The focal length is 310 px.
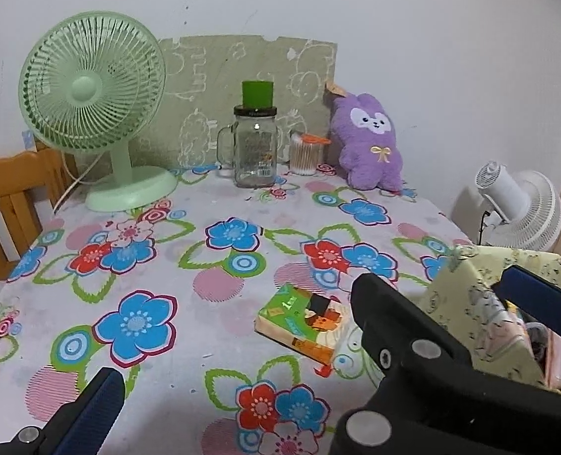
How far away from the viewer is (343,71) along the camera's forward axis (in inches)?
23.73

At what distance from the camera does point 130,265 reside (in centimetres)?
33.3

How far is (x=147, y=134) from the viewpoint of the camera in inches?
22.95

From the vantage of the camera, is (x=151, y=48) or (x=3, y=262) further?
(x=3, y=262)

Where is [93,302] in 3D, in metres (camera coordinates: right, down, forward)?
(-0.198, 0.074, 0.273)

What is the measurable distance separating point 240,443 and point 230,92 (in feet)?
1.970

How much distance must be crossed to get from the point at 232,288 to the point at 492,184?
69.5cm

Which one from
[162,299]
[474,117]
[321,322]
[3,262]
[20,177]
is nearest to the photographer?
[321,322]

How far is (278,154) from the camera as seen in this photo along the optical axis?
2.172ft

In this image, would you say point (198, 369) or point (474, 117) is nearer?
point (198, 369)

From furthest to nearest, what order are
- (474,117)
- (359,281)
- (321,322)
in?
(474,117) → (321,322) → (359,281)

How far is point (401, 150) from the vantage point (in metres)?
0.722

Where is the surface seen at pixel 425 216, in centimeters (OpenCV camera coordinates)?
(26.2, -3.0, 50.8)

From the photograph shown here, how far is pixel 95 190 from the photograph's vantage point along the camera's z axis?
480mm

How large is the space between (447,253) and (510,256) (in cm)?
17.8

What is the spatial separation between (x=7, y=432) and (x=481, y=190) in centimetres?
96.9

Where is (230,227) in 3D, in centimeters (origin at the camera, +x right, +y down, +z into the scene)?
(-6.8, 0.0, 41.2)

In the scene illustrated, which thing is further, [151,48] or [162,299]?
[151,48]

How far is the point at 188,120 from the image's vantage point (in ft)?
1.938

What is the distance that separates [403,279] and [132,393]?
0.312 metres

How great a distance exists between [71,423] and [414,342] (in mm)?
96

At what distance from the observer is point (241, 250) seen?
370 mm

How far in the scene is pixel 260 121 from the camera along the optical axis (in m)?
0.491
